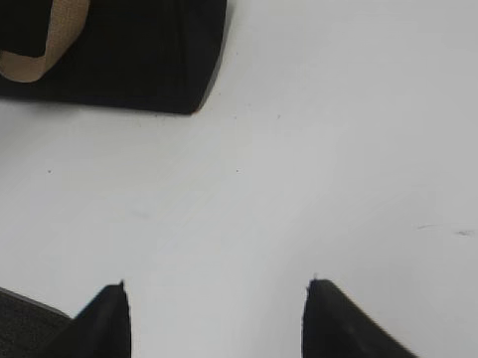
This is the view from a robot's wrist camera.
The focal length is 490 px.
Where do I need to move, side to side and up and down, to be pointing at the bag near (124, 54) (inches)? left 2.5 inches / up 1.4 inches
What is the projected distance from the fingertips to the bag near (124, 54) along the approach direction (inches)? 11.3 inches
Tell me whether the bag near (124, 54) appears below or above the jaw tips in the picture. above
